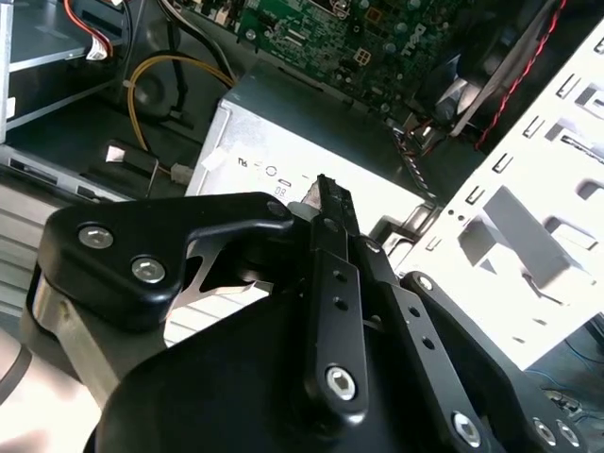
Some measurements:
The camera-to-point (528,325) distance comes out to 49.1 cm.
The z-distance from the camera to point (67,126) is 27.4 cm.
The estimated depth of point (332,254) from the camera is 10.3 cm.
